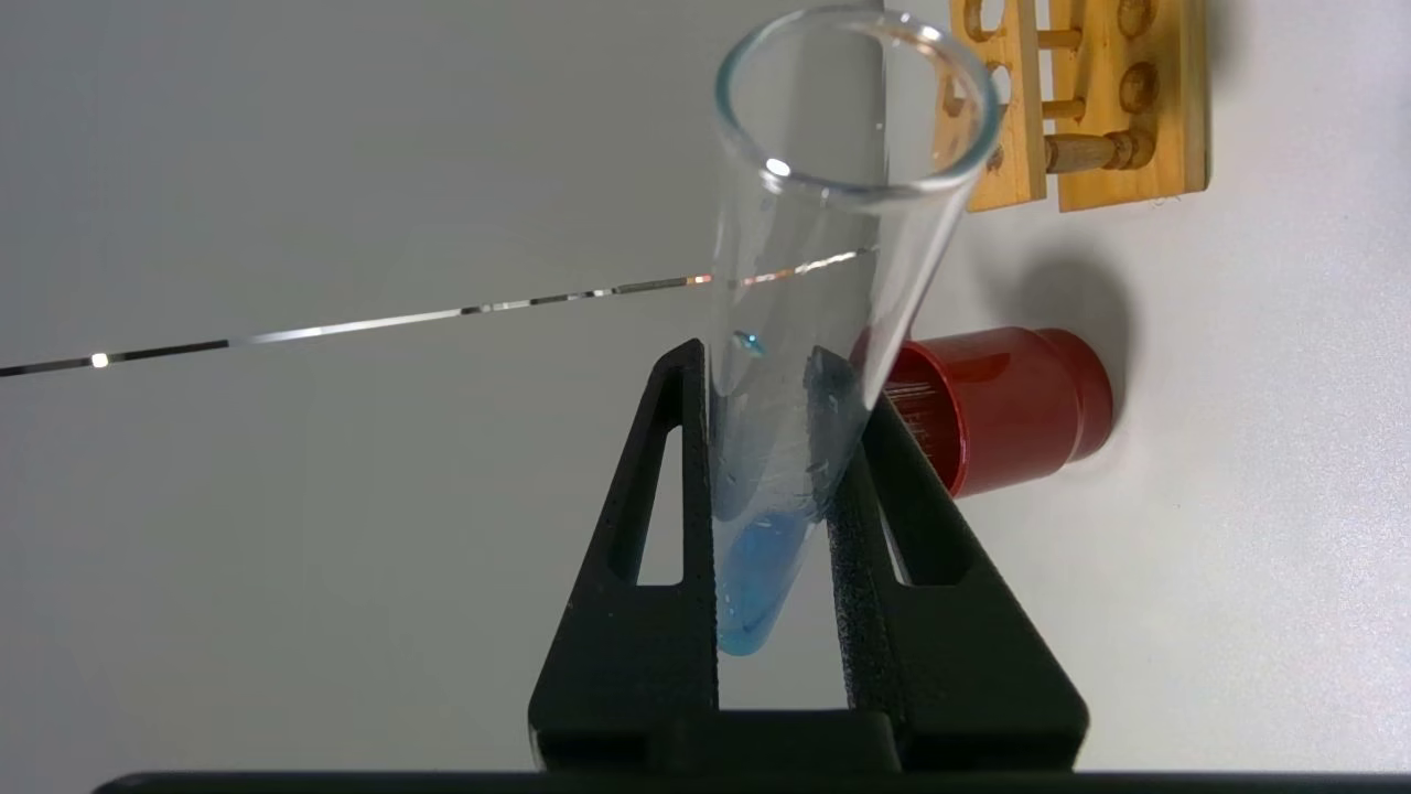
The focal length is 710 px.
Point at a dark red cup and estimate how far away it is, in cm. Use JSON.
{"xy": [1001, 393], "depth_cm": 31.7}
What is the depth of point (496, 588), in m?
0.446
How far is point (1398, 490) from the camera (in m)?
0.235
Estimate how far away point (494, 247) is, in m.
0.419
